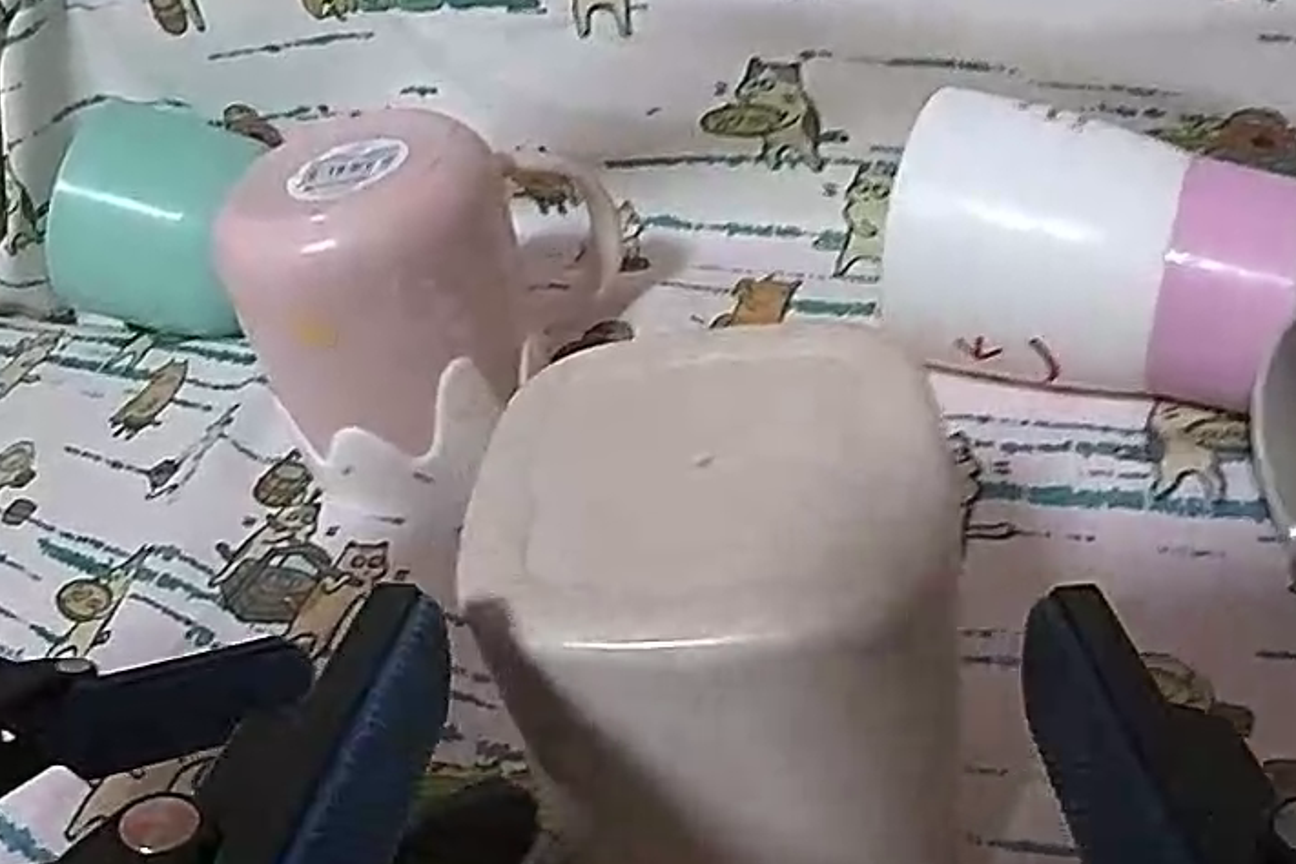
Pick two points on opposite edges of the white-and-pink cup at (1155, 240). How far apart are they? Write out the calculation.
Real size: about 6.6 cm
Opposite edges: (1124, 396), (1175, 146)
Size in the image = sqrt((1175 - 1124)^2 + (396 - 146)^2) = 255 px
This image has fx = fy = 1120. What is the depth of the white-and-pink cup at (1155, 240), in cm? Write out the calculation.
Depth = focal length * real size / size in the image = 1120 * 6.6 / 255 = 29.0 cm
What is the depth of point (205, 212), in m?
0.397
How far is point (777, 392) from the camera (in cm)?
15.9
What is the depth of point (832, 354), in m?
0.164
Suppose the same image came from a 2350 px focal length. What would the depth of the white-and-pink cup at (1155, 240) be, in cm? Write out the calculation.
Depth = focal length * real size / size in the image = 2350 * 6.6 / 255 = 60.8 cm
